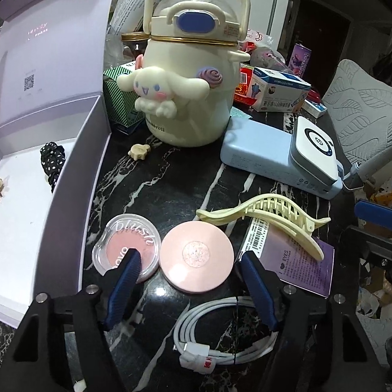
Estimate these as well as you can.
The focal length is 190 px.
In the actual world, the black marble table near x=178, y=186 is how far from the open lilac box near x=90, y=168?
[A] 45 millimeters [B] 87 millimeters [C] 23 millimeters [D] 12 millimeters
B
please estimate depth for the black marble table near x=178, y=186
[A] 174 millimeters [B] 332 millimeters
A
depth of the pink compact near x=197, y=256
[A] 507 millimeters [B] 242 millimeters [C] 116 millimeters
C
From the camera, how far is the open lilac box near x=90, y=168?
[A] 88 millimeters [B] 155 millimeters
B
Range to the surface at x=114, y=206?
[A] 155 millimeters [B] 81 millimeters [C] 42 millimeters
A
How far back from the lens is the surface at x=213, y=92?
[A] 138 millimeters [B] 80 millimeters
A
